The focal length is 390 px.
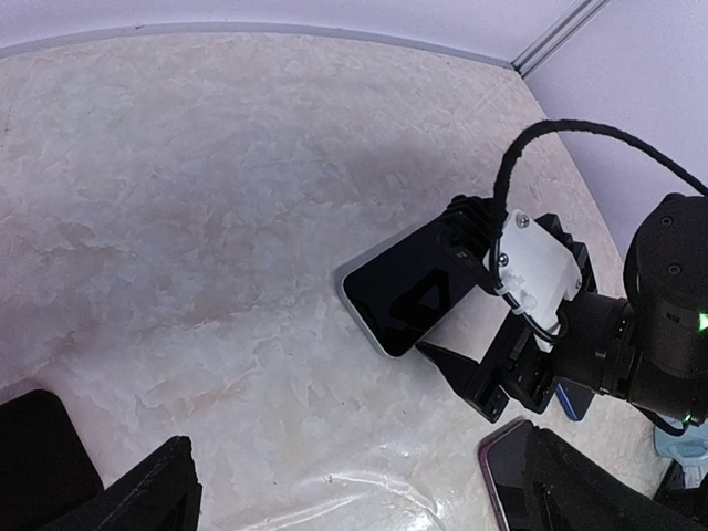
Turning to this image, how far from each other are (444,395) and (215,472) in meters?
0.178

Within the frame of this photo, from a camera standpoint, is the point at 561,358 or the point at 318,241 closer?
the point at 561,358

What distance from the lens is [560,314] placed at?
0.638ft

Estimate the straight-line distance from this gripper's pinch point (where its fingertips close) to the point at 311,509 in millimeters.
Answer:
161

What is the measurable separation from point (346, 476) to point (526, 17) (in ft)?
2.266

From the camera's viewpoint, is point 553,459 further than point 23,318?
No

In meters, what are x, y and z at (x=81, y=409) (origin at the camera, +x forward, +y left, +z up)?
(0.178, 0.159, -0.083)

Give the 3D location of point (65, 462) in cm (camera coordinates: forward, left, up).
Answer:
(15.8, 16.3, -11.1)

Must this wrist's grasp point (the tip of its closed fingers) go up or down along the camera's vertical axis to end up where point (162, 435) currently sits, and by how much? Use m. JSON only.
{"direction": "down", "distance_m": 0.048}

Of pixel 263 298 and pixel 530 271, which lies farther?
pixel 263 298

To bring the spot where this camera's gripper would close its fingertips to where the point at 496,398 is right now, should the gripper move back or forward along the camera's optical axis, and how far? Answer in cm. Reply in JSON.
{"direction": "forward", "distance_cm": 12.4}

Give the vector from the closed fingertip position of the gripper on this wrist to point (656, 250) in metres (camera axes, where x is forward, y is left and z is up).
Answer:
(0.041, -0.131, 0.058)

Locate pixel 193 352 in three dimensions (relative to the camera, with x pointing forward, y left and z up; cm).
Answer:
(22.2, 9.9, -5.3)

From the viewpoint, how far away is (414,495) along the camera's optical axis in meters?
0.247

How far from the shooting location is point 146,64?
278 mm

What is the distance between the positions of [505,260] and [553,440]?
0.107m

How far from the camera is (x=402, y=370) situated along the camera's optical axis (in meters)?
0.281

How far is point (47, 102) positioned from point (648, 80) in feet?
2.594

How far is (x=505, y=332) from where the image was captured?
215 millimetres

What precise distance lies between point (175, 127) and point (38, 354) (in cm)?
19.3

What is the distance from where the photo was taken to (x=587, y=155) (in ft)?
1.896

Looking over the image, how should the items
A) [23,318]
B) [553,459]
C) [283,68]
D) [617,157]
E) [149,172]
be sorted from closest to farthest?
[553,459] → [23,318] → [149,172] → [283,68] → [617,157]

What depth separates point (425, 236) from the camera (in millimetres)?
335

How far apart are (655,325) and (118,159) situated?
13.42 inches

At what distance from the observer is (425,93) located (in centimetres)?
42.9

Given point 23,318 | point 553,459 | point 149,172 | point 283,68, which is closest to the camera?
point 553,459

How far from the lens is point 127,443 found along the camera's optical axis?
0.184 m
